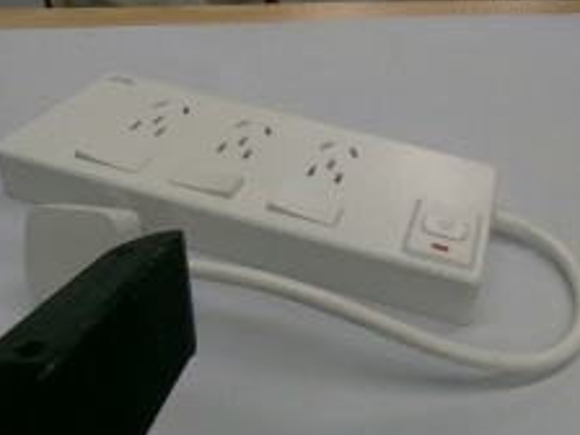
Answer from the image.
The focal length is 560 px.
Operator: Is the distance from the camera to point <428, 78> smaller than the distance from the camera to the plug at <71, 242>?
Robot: nope
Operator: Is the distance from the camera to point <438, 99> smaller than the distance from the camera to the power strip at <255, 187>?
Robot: nope
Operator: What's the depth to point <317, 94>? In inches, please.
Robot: about 14.3 in
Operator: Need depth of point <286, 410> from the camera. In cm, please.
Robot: about 19.2 cm
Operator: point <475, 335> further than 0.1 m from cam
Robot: yep
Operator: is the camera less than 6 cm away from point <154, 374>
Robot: nope
